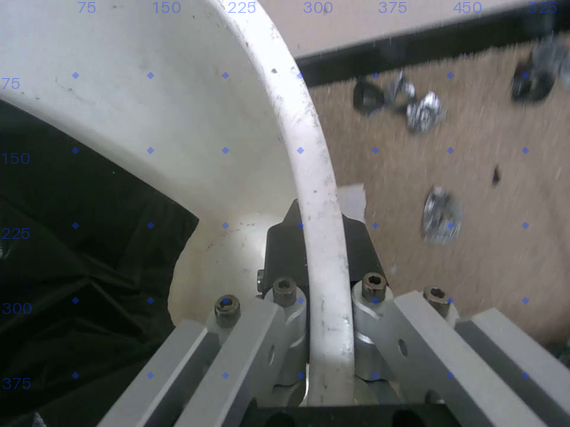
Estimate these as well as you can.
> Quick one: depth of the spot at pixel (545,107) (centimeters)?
43 centimetres.
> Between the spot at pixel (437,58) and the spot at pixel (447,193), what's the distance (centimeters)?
17 centimetres.
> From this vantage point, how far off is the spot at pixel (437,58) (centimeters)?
47 centimetres.
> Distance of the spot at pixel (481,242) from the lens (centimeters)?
42 centimetres.
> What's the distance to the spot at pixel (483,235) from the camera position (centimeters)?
42 centimetres.
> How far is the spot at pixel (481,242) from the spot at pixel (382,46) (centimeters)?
28 centimetres.
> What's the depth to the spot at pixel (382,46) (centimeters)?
47 centimetres.
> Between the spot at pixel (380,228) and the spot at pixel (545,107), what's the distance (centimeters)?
28 centimetres.
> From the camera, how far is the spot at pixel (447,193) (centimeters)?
44 centimetres.
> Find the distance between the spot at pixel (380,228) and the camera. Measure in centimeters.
45 centimetres.
